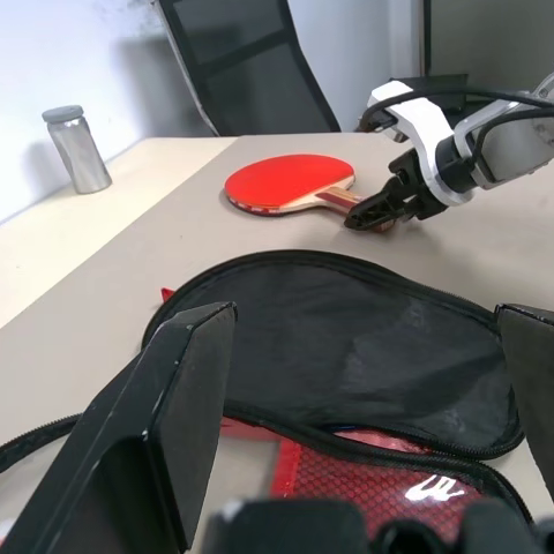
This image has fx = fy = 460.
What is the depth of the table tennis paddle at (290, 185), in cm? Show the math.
True size ≈ 16.1 cm
Edge pixels: (225, 185), (351, 185)
Apparent size = 351 − 225 = 126 px
Depth = focal length × true size / apparent size = 460 × 16.1 / 126 = 58.8 cm
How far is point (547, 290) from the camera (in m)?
0.345
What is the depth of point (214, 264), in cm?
43.6
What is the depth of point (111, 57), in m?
0.742
